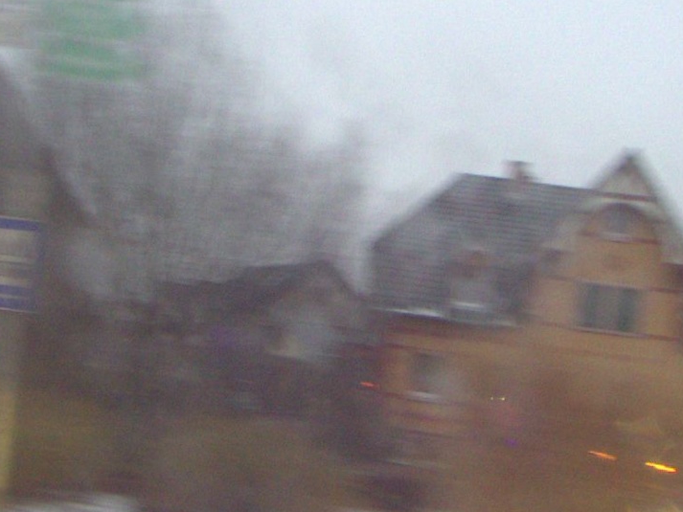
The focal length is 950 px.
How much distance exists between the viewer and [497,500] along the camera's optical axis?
711 cm

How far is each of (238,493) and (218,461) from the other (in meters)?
0.39

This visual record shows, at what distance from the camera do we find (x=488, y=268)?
101 ft

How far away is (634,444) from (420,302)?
76.6ft

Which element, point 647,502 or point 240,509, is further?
point 240,509

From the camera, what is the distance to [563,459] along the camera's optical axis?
6.98 meters

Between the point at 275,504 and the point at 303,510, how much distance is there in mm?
414

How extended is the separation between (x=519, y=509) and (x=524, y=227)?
27564 millimetres

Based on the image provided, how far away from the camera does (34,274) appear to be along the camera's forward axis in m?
6.60

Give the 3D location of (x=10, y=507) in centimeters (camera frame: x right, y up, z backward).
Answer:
(-289, -210, -801)

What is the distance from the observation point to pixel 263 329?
540 inches

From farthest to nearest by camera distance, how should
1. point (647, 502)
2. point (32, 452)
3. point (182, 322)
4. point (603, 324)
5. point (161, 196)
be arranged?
point (603, 324), point (182, 322), point (161, 196), point (32, 452), point (647, 502)

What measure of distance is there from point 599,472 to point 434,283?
2408 cm

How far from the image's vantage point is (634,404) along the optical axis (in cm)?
732

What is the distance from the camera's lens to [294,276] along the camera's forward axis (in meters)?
13.6

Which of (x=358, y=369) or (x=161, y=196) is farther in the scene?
(x=358, y=369)

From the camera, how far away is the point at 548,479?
6.99 m

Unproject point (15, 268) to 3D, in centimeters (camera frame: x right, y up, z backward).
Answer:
(-226, -9, -661)

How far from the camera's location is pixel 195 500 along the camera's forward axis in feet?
29.2

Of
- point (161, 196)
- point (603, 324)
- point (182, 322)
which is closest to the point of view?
point (161, 196)

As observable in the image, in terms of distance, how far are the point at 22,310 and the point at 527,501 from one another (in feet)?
12.8

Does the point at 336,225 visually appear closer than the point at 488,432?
No

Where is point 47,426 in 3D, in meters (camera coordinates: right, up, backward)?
(-2.85, -1.58, -9.00)
